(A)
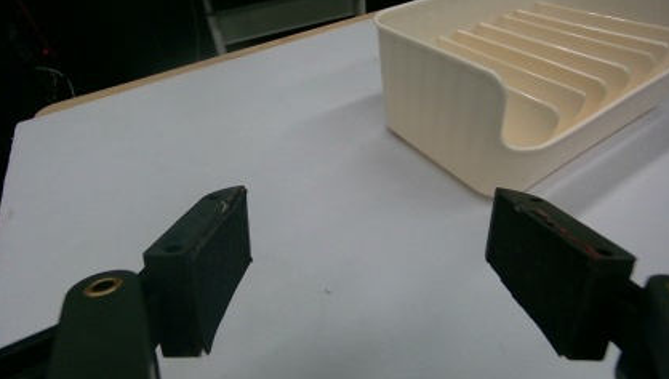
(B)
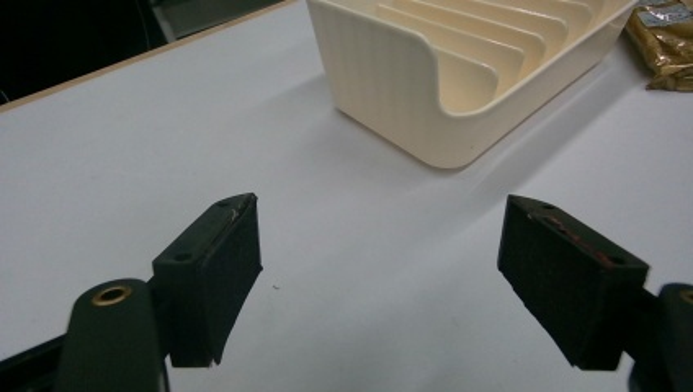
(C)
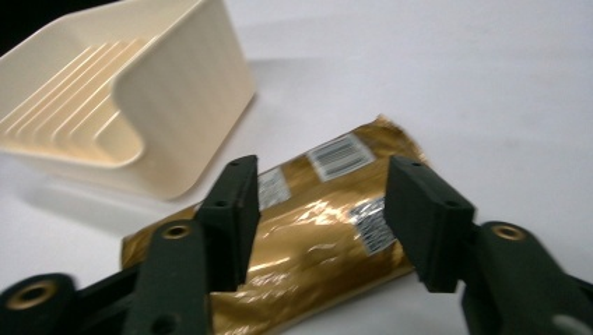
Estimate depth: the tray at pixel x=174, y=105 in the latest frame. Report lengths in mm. 179
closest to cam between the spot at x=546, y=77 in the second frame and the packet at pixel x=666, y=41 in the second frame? spot at x=546, y=77 in the second frame
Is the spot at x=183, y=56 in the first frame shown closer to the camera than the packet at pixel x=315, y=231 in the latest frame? nope
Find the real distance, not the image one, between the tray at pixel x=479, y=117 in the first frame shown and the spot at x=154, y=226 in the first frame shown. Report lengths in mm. 222
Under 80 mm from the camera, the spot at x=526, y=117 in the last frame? nope
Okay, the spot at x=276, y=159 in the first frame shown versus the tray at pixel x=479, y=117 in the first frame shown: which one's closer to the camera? tray at pixel x=479, y=117 in the first frame shown
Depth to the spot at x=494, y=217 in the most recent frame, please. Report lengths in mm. 141
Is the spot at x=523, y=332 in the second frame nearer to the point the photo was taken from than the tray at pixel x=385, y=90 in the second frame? yep
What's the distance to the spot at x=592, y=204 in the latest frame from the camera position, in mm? 132
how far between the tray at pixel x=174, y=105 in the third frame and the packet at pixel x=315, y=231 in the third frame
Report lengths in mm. 112
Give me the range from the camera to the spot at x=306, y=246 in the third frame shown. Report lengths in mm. 134
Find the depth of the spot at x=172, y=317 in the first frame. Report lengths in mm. 68
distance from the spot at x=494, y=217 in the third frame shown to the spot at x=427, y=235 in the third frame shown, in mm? 91
